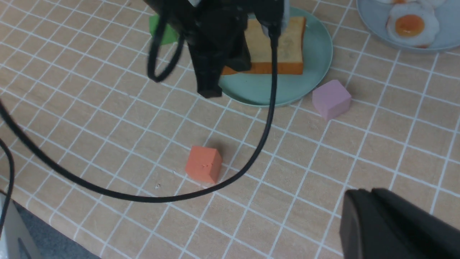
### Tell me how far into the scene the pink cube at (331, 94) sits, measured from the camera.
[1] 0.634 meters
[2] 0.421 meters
2

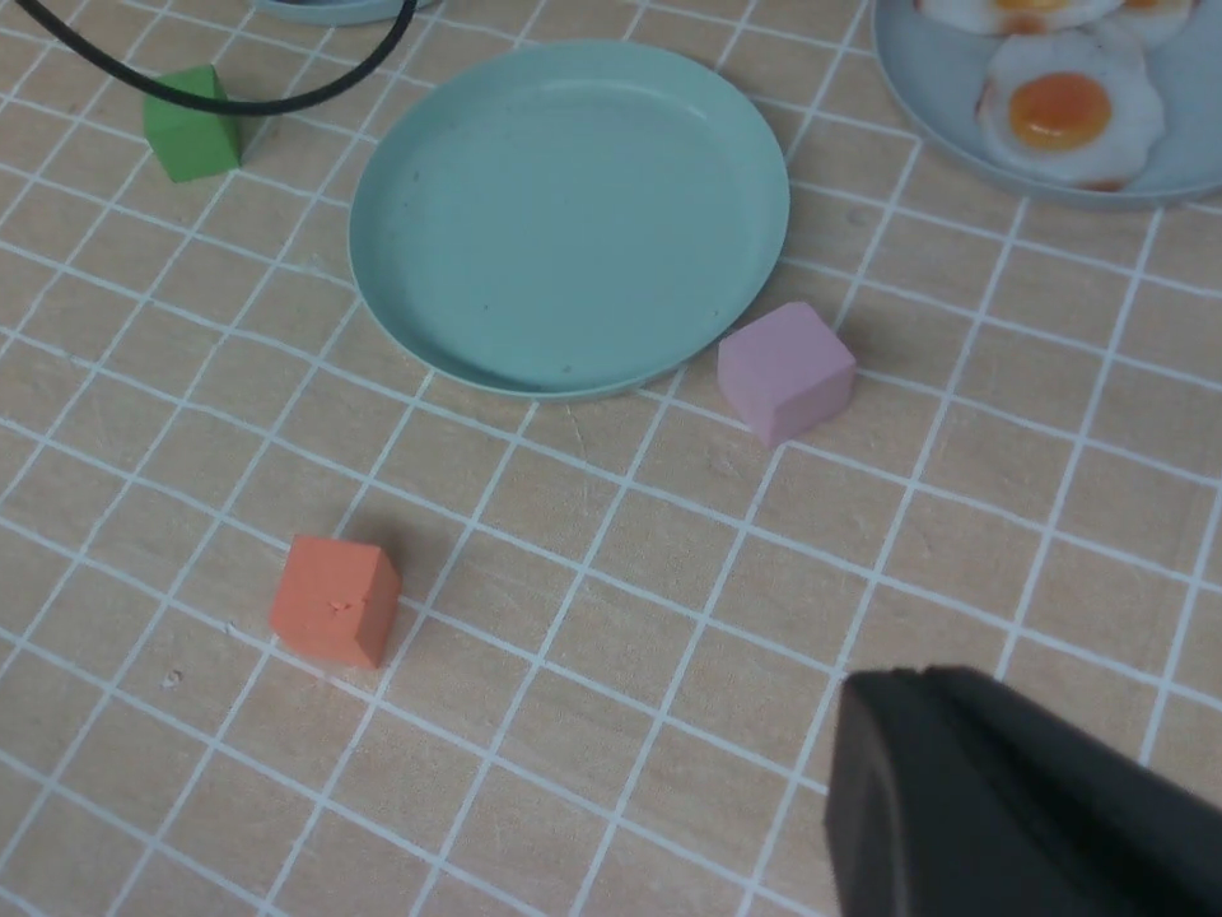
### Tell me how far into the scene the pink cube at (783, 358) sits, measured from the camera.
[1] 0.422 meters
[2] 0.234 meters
1

